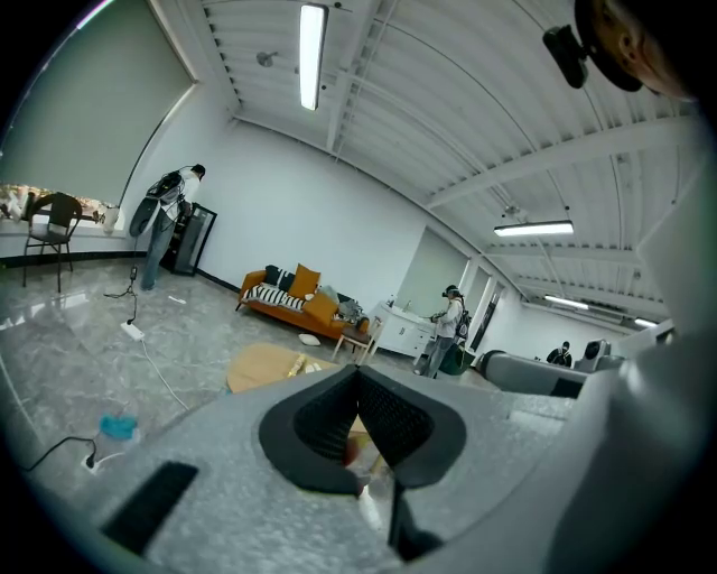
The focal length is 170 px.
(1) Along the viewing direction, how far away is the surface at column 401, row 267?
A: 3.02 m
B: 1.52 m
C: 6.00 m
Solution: A
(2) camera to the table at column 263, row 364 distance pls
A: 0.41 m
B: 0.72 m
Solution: B
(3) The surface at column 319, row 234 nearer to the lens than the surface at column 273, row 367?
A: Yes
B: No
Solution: B
